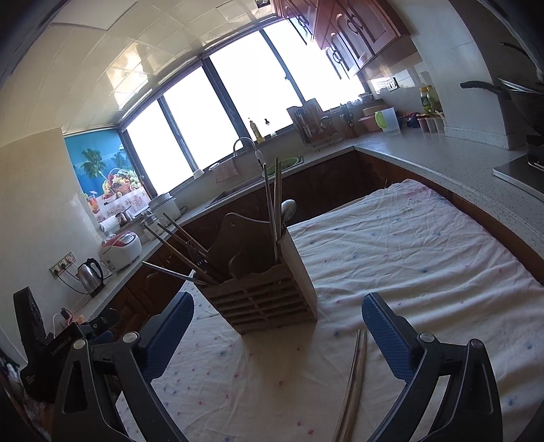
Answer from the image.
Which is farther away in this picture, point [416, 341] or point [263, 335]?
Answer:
Point [263, 335]
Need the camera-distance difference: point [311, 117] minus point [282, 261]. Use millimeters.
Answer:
1174 mm
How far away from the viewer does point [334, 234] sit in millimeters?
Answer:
481 mm
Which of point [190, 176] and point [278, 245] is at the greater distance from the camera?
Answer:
Point [190, 176]
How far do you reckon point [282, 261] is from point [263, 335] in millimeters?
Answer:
150 mm
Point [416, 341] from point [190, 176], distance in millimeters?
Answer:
2412 mm
